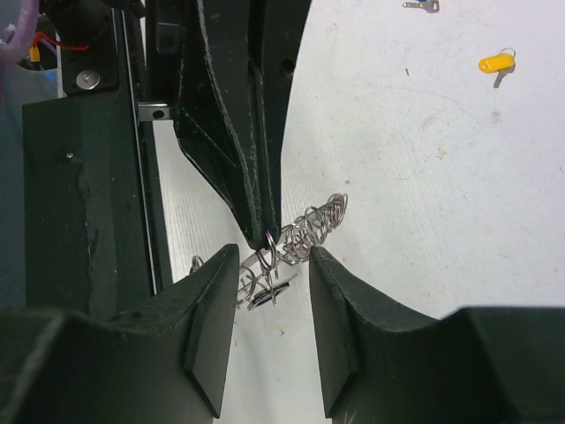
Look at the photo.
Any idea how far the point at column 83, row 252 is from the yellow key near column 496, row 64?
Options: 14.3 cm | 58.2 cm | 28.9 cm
58.2 cm

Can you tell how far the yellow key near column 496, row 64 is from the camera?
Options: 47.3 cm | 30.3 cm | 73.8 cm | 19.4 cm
47.3 cm

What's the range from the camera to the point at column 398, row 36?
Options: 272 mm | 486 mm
486 mm

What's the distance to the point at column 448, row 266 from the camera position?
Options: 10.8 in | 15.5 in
15.5 in

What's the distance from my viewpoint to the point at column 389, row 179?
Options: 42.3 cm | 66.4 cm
42.3 cm

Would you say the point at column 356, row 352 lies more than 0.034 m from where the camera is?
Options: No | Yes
Yes

